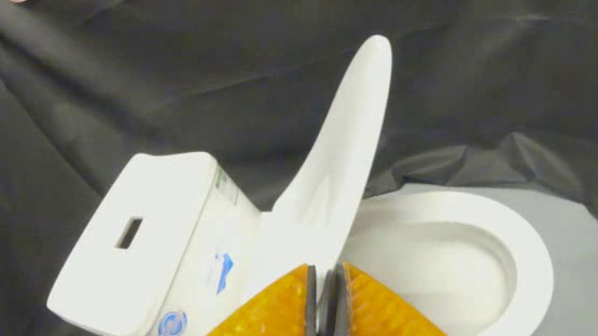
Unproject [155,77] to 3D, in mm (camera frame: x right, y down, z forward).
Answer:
(-471, -323, 1021)

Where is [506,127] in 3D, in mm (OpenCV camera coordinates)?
(651, -131, 944)

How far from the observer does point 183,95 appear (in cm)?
107.3

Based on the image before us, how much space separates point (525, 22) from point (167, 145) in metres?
1.290

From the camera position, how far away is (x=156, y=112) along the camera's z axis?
1145 millimetres

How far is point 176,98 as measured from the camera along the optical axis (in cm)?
108.9

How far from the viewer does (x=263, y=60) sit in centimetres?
94.1

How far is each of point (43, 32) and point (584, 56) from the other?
1.719 metres

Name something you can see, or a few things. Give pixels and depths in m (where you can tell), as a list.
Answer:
- tank [136,243]: 0.442 m
- toilet lid [335,157]

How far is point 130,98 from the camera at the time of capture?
3.620 feet

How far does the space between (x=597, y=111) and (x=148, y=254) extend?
1142 mm

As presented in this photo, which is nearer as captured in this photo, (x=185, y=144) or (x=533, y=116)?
(x=533, y=116)

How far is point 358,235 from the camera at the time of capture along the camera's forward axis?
53.7 cm

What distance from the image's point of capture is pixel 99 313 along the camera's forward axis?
34.8 centimetres

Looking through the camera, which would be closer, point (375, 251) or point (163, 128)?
point (375, 251)

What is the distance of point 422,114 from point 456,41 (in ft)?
0.976

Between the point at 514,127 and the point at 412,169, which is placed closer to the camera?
the point at 514,127

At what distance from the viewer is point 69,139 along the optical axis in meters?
1.188
